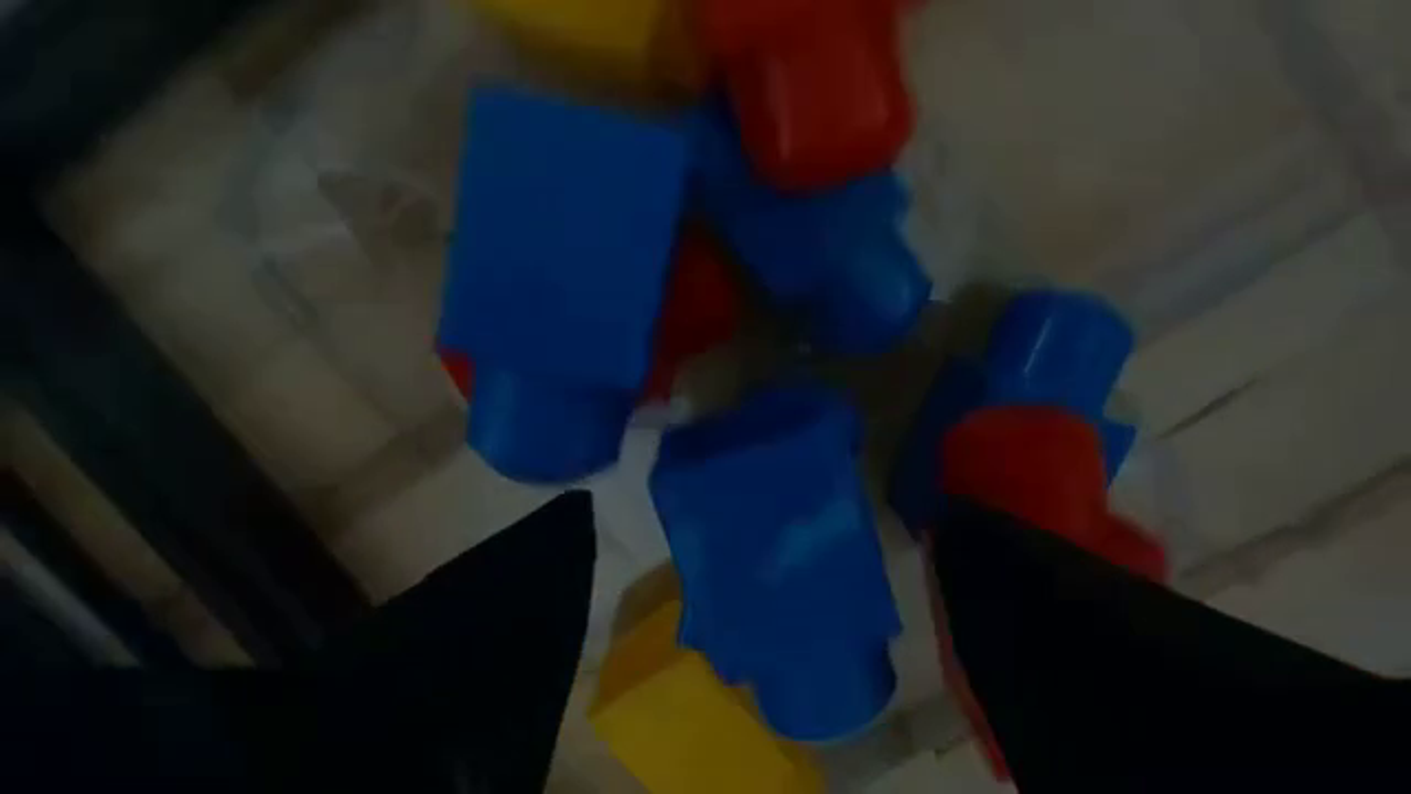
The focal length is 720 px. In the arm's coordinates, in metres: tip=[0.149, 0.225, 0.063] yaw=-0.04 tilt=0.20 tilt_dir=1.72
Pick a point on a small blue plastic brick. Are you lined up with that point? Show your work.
Small blue plastic brick: pixel (790, 620)
Spot straight below the gripper: (776, 523)
Gap right in the picture ≈ 0.003 m
Gap up in the picture ≈ -0.016 m
Picture right, in the arm's axes = (cos(yaw), sin(yaw)) = (cos(-0.04), sin(-0.04)) = (0.999, -0.040)
Picture up, in the arm's axes = (-sin(yaw), cos(yaw)) = (0.040, 0.999)
Move = gap right · picture right + gap up · picture up = 0.003 · (0.999, -0.040) + (-0.016) · (0.040, 0.999) = (0.002, -0.016) m
Target = tip + move = (0.149, 0.225) + (0.002, -0.016) = (0.151, 0.209) m
Length of the move = √(0.002² + (-0.016)²) = 0.016 m
Lined up (within 0.02 m)? 0.016 < 0.02, so yes
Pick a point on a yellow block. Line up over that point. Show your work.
Yellow block: pixel (677, 724)
Spot straight below the gripper: (776, 523)
Gap right in the picture ≈ -0.019 m
Gap up in the picture ≈ -0.059 m
Picture right, in the arm's axes = (cos(yaw), sin(yaw)) = (cos(-0.04), sin(-0.04)) = (0.999, -0.040)
Picture up, in the arm's axes = (-sin(yaw), cos(yaw)) = (0.040, 0.999)
Move = gap right · picture right + gap up · picture up = -0.019 · (0.999, -0.040) + (-0.059) · (0.040, 0.999) = (-0.021, -0.058) m
Target = tip + move = (0.149, 0.225) + (-0.021, -0.058) = (0.128, 0.167) m
Length of the move = √((-0.021)² + (-0.058)²) = 0.062 m
Lined up to begin with (within 0.02 m)? 0.062 ≥ 0.02, so no
